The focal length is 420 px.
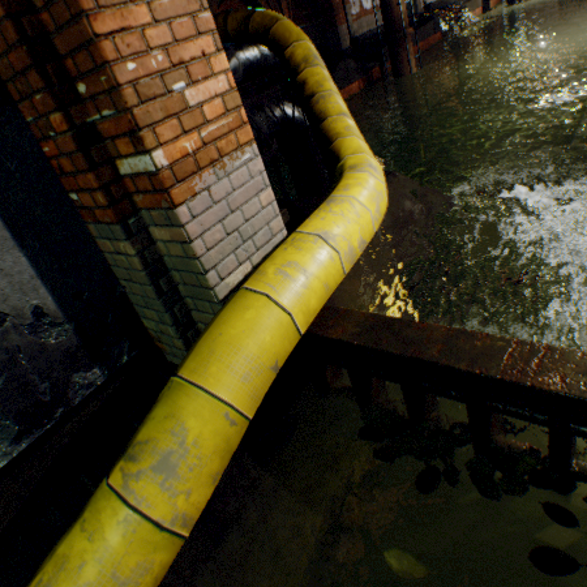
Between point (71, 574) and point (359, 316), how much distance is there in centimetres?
159

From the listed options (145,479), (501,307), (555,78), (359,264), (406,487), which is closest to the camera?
(145,479)

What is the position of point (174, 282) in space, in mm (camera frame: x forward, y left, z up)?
(2300, 668, 70)

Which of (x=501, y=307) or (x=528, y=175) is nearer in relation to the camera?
(x=501, y=307)

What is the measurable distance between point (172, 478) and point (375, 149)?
1975cm

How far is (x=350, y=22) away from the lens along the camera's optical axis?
20.1m

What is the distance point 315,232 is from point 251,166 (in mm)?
511

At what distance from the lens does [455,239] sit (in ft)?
12.1

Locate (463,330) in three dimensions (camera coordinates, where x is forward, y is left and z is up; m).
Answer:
(1.95, -0.76, -0.16)

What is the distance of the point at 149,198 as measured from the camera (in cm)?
198

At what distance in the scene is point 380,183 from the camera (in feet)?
9.82

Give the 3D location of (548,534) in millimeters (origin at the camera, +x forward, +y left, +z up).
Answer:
(1924, -1064, -995)

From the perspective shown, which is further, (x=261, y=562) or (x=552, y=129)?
(x=552, y=129)

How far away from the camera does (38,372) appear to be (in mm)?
2203

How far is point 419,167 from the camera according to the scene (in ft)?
61.5

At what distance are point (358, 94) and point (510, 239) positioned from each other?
15933 millimetres

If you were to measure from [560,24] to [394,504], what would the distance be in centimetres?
3318

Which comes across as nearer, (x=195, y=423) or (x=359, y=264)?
(x=195, y=423)

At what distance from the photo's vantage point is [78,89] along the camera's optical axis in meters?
1.75

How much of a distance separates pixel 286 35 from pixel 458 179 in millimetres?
13963

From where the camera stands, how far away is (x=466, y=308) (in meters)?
2.99

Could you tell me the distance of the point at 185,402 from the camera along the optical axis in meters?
1.76

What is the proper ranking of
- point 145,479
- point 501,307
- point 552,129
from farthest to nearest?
point 552,129
point 501,307
point 145,479
